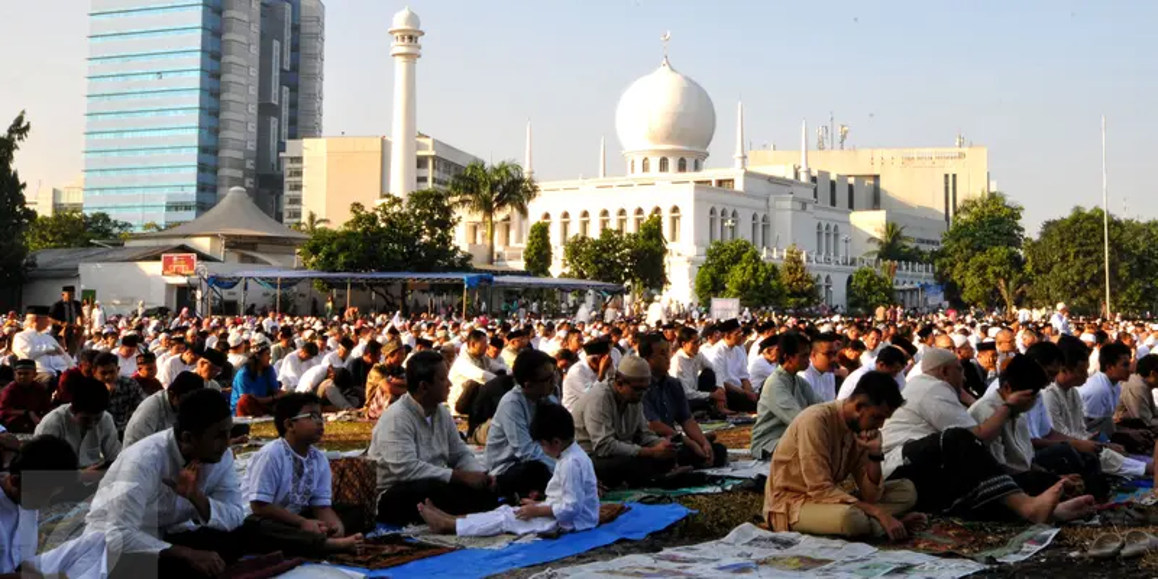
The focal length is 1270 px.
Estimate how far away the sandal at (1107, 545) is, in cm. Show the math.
Endpoints: (1087, 547), (1123, 546)
Real span: about 18.3 cm
Apparent span = sqrt((1123 - 1087)^2 + (547 - 546)^2) = 36 px
Distance = focal length * real span / apparent span = 1270 * 18.3 / 36 = 645.6 cm
